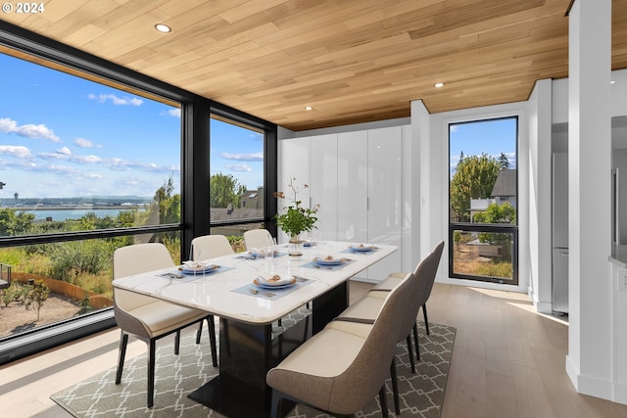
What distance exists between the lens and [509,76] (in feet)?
10.8

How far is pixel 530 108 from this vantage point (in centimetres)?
392

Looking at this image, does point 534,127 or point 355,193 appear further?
point 355,193

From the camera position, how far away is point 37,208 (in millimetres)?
2709

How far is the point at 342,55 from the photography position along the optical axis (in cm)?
279

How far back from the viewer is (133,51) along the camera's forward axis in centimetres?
272

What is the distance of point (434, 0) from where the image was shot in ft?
6.63

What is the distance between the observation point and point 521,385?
2.14m

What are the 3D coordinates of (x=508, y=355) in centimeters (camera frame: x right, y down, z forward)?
(154, 116, 253)

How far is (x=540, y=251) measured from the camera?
3436 mm

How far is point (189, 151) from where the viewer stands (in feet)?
12.5

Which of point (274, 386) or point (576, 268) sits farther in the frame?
point (576, 268)

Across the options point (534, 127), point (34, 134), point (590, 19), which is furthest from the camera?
point (534, 127)

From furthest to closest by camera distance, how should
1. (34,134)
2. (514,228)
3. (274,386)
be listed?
(514,228)
(34,134)
(274,386)

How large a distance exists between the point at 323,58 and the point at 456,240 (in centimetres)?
326

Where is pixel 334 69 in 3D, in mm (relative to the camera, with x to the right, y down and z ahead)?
(202, -1343, 3084)

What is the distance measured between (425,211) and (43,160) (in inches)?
162

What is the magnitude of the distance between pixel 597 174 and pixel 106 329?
4103 millimetres

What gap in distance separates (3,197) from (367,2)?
3080mm

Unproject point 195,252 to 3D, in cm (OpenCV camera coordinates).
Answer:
(-101, 37, 274)

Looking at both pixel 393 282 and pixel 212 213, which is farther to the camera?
pixel 212 213

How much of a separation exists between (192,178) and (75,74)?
143 cm

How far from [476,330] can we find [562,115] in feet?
7.89
